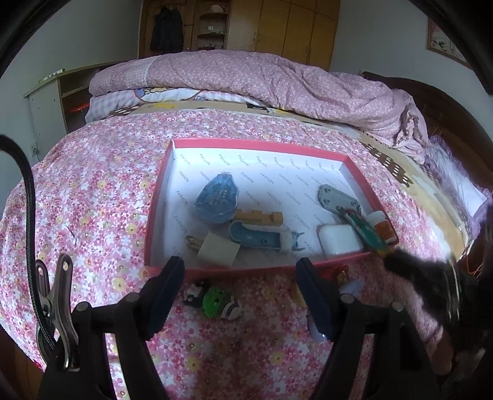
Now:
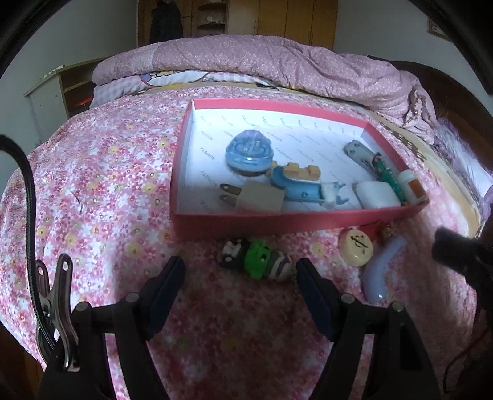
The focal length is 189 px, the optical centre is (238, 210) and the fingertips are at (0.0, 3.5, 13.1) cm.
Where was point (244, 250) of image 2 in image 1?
[204, 292]
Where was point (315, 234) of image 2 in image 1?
[270, 277]
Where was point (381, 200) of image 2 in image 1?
[341, 246]
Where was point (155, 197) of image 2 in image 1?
[136, 237]
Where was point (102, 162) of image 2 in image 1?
[92, 197]
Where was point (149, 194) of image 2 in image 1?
[132, 234]
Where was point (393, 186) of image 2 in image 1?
[357, 230]
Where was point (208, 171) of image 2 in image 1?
[181, 216]
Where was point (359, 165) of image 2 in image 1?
[328, 206]
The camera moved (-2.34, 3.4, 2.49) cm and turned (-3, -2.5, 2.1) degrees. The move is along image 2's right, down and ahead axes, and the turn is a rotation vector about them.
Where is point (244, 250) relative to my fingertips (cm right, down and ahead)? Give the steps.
Same point in image 1: (204, 292)
Lens distortion: too large to triangulate
Estimated depth ≈ 11.9 cm
Right of the camera = (x - centre x) · depth / focal length = (244 - 238) · 11.9 / 189 = 0.4 cm
Down from the camera = (y - centre y) · depth / focal length = (250 - 210) · 11.9 / 189 = 2.5 cm
From the fingertips = (right, down, depth) - fingertips = (0.4, 2.5, 11.9) - (0.0, 3.5, 13.1) = (0.4, -1.0, -1.2) cm
Would closing now pinch that exact spot? maybe
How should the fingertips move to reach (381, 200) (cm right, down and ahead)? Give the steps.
Same point in image 1: (341, 246)
Lens distortion: too large to triangulate
Estimated depth ≈ 14.5 cm
Right of the camera ≈ 13.9 cm
Down from the camera ≈ -0.9 cm
From the fingertips = (right, down, depth) - fingertips = (13.9, -0.9, 14.5) - (0.0, 3.5, 13.1) = (13.9, -4.4, 1.4) cm
Would closing now pinch that exact spot? no
